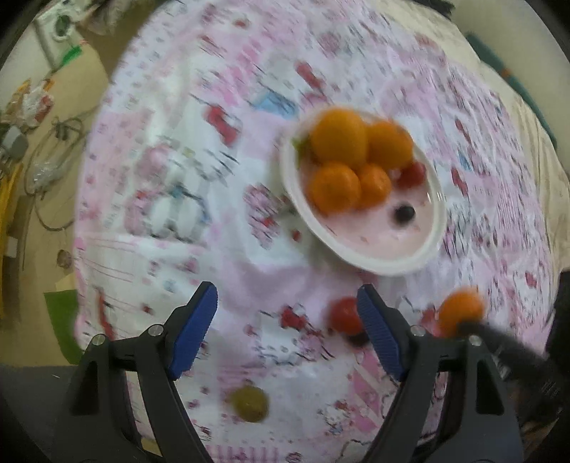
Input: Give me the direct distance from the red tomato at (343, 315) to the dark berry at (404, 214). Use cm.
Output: 12.5
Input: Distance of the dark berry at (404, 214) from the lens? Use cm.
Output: 20.9
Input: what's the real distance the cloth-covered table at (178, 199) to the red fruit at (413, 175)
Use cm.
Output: 23.8
